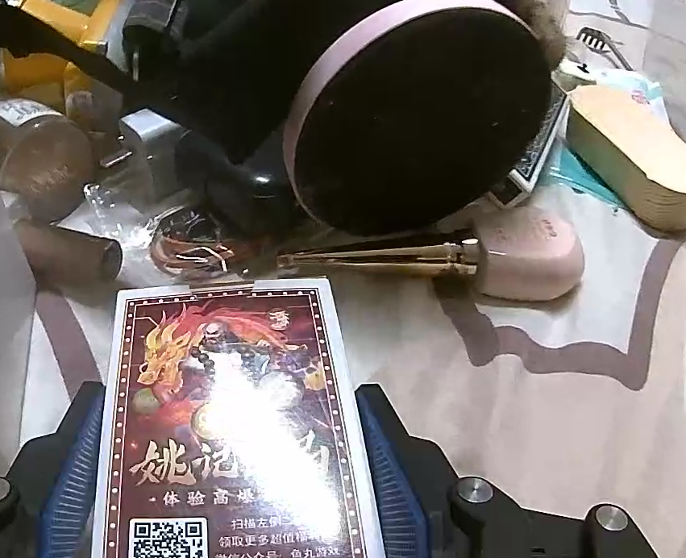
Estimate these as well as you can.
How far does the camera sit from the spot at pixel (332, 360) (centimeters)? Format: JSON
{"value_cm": 11}
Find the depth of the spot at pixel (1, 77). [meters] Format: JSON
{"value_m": 0.17}
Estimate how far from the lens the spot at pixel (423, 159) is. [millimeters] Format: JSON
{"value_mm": 161}
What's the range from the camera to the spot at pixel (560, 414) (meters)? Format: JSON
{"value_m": 0.14}
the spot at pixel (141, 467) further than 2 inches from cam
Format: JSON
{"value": true}
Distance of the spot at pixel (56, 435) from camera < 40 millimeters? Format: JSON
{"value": false}
